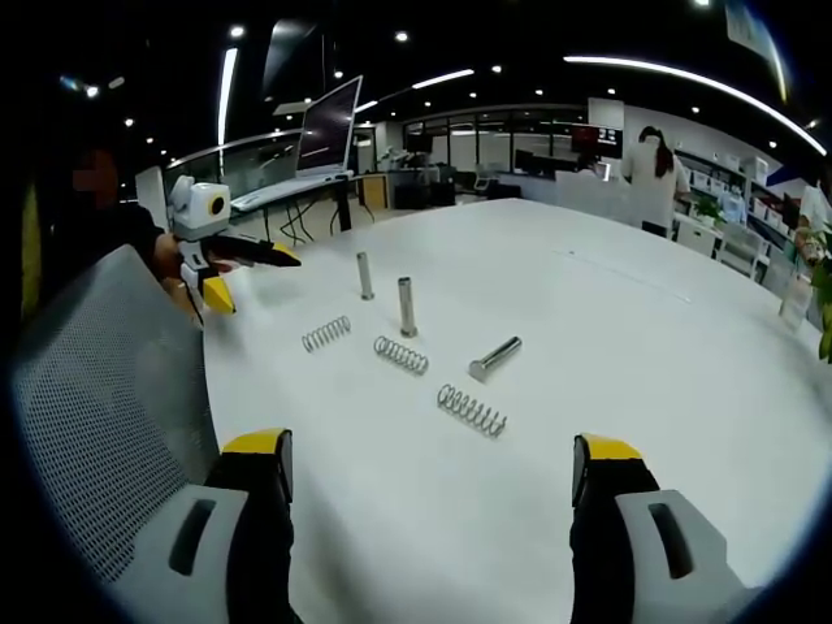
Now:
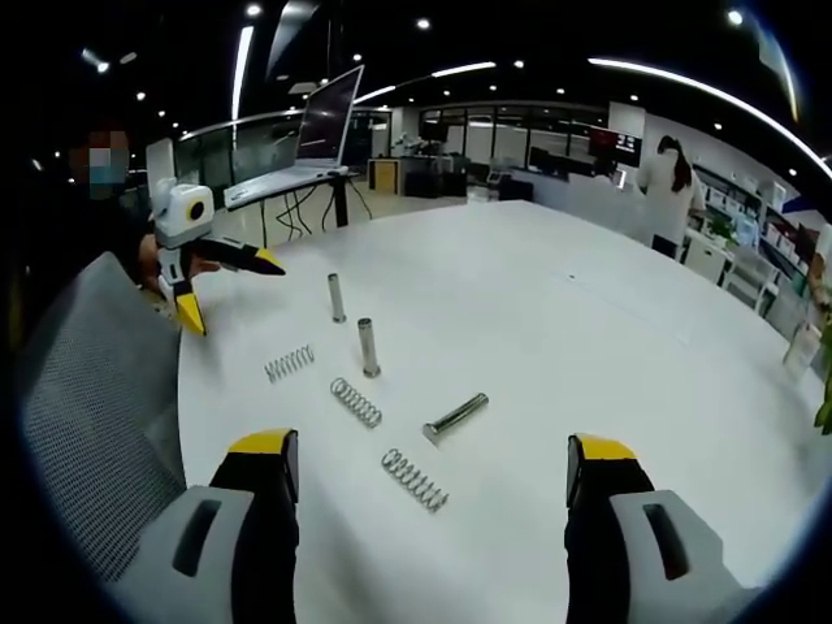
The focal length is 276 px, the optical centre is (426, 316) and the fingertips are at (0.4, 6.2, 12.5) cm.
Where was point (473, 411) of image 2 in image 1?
[511, 351]
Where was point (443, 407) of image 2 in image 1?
[484, 350]
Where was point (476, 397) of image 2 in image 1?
[512, 339]
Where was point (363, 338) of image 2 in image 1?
[402, 297]
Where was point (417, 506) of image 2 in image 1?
[479, 433]
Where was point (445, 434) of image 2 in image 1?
[491, 370]
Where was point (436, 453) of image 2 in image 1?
[484, 388]
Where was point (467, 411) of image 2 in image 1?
[508, 349]
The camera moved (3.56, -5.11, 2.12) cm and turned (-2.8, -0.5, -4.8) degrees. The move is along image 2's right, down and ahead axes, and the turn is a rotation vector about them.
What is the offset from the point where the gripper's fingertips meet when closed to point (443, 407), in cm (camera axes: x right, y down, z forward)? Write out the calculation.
In image 1: (484, 350)
Lens distortion: small
With the camera's turn undone = (484, 350) rotated by (2.8, 0.5, 4.8) degrees = (484, 341)
Disparity in y = 341 − 407 = -66 px
Pixels from centre = 341 − 316 = 25 px
Depth = (focal length × move down − pixels from centre × move ahead) ÷ disparity = (276 × (-5.11) − 25 × 2.12) ÷ (-66) = (-1410.36 − 53) ÷ (-66) = -1463.36 ÷ (-66) = 22.2 cm
Right of the camera ≈ 1.4 cm
Down from the camera ≈ 7.6 cm
From the fingertips = (right, down, depth) − fingertips = (1.4, 7.6, 22.2) − (0.4, 6.2, 12.5) = (1.0, 1.4, 9.7) cm
Would closing now pinch that exact spot? no
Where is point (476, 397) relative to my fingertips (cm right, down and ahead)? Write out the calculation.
In image 1: (512, 339)
Lens distortion: small
With the camera's turn undone = (512, 339) rotated by (2.8, 0.5, 4.8) degrees = (513, 333)
Disparity in y = 333 − 397 = -64 px
Pixels from centre = 333 − 316 = 17 px
Depth = (focal length × move down − pixels from centre × move ahead) ÷ disparity = (276 × (-5.11) − 17 × 2.12) ÷ (-64) = (-1410.36 − 36.04) ÷ (-64) = -1446.4 ÷ (-64) = 22.6 cm
Right of the camera ≈ 4.3 cm
Down from the camera ≈ 6.9 cm
From the fingertips = (right, down, depth) − fingertips = (4.3, 6.9, 22.6) − (0.4, 6.2, 12.5) = (3.9, 0.7, 10.1) cm
Would closing now pinch that exact spot? no
